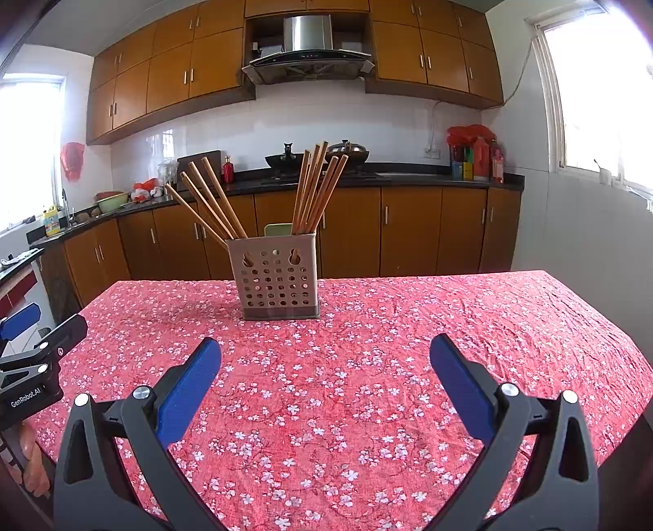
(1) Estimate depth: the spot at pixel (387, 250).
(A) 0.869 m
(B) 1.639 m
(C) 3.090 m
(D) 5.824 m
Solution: (B) 1.639 m
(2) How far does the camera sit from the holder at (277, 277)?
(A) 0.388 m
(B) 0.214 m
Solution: (A) 0.388 m
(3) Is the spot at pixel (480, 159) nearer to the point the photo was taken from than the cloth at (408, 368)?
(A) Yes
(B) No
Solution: (B) No
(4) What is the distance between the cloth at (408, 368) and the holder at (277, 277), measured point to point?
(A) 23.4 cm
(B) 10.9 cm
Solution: (A) 23.4 cm
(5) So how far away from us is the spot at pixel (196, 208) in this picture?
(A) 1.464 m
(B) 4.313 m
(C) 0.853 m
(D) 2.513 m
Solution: (A) 1.464 m
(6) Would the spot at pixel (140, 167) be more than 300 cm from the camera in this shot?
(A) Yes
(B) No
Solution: (B) No
